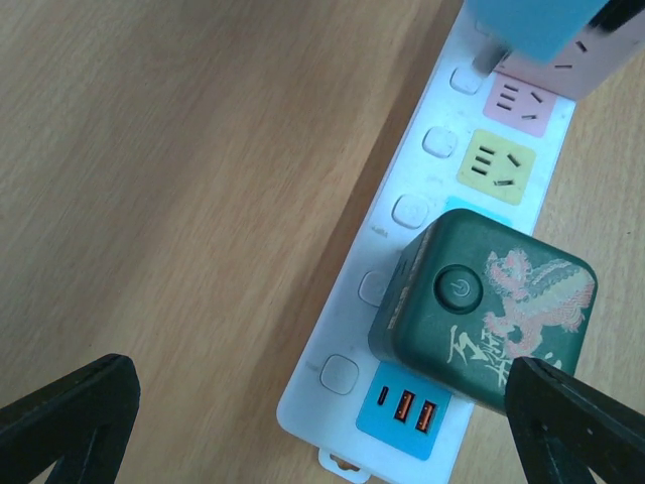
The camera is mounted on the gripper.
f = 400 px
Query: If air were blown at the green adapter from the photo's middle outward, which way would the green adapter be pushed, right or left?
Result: Right.
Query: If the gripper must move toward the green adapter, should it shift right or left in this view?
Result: Right.
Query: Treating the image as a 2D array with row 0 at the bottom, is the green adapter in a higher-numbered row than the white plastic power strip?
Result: Yes.
